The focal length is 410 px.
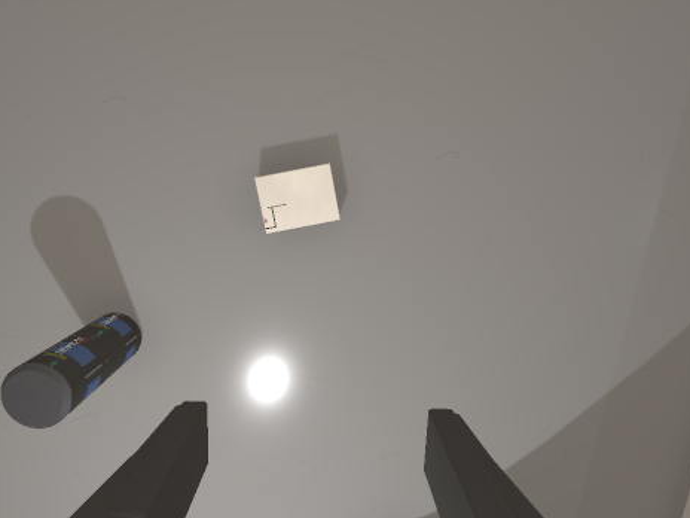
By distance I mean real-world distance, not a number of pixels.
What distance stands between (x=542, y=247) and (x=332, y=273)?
227 millimetres

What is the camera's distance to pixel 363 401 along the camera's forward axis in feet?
1.527

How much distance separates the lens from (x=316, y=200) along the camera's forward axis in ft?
1.292

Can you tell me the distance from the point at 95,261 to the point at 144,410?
0.172 meters

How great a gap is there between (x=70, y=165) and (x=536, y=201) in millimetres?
482

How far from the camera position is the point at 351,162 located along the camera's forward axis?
16.49 inches

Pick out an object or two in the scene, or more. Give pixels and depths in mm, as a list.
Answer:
- can (69,371): 312 mm
- box (298,198): 392 mm

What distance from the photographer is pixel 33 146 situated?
394mm

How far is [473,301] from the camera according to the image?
0.454m

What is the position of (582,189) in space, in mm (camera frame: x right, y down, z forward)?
(249, -74, 440)

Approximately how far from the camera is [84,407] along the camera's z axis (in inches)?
17.51

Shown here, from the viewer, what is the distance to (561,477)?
1.635 feet

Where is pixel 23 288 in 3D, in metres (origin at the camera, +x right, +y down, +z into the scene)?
(-0.339, 0.030, 0.418)

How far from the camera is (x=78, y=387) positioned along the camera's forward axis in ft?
1.037
